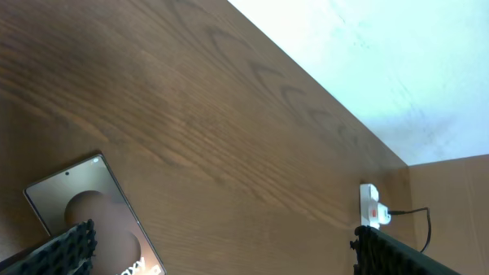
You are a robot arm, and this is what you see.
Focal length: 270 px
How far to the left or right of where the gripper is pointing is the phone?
158 millimetres left
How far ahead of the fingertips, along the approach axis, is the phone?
~147 millimetres
